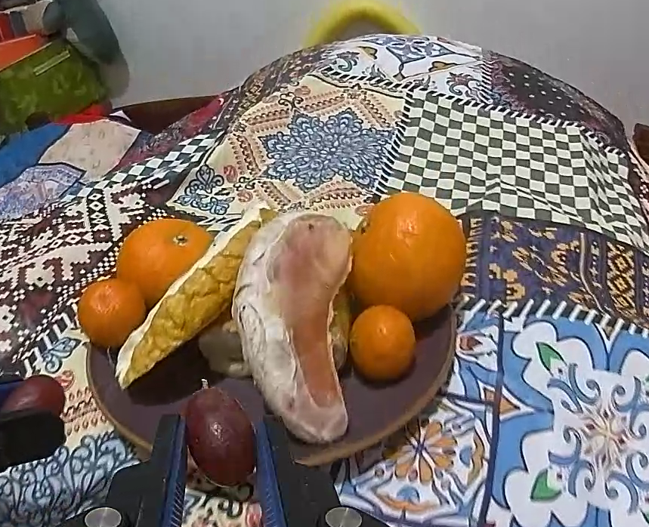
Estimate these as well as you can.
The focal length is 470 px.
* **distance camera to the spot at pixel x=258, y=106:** 18.5 in.
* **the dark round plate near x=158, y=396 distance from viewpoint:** 8.4 in.
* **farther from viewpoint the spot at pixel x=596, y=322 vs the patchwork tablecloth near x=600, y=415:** The spot at pixel x=596, y=322.
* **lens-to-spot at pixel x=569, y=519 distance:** 6.5 in.
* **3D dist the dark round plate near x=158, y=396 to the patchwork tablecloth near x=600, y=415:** 9.0 in.
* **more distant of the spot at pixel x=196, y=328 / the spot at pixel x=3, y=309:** The spot at pixel x=3, y=309.
